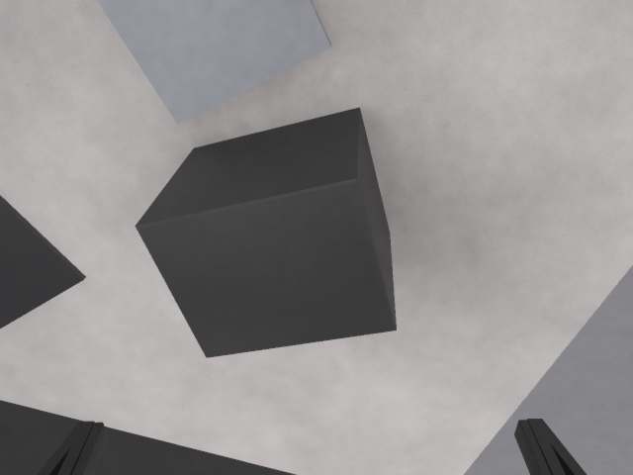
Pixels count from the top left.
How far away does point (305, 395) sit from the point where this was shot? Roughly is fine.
0.31 m
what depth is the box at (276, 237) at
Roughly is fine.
0.17 m
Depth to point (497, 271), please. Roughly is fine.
0.25 m
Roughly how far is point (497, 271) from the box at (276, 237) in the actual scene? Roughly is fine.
0.13 m
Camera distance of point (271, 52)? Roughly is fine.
0.20 m
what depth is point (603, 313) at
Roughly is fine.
1.25 m
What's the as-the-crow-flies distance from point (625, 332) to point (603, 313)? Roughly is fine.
0.09 m
